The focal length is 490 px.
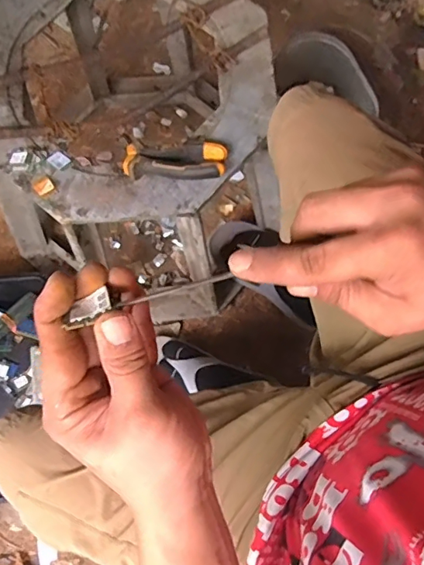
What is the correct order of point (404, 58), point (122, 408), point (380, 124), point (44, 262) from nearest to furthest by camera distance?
1. point (122, 408)
2. point (380, 124)
3. point (44, 262)
4. point (404, 58)

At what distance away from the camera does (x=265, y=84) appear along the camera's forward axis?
66.8 cm

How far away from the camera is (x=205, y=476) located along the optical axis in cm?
26.6

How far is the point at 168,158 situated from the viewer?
2.040ft

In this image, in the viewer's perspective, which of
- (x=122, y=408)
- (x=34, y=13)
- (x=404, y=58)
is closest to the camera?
(x=122, y=408)

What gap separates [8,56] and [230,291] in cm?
49.1

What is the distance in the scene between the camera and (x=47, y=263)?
3.140ft

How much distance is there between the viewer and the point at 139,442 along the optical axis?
0.230 meters

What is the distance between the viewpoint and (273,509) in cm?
39.8

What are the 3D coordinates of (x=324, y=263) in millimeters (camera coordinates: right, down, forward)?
(54, -9, 237)

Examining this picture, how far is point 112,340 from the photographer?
23.5 cm

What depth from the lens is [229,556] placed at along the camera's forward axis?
0.899ft

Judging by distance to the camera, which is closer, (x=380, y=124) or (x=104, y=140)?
(x=380, y=124)

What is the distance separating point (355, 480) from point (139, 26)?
1.112 m

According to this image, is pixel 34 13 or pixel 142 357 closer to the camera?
pixel 142 357

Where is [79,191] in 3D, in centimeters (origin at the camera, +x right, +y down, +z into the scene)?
(-16.1, -10.9, 62.4)

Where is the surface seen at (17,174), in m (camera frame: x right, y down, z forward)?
(-0.236, -0.128, 0.628)

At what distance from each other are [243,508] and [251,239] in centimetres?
58.7

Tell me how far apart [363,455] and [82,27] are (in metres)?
0.782

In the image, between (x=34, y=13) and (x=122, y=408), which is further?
(x=34, y=13)

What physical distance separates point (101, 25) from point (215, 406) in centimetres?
97.7

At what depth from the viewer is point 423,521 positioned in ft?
0.802

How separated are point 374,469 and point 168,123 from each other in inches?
35.24
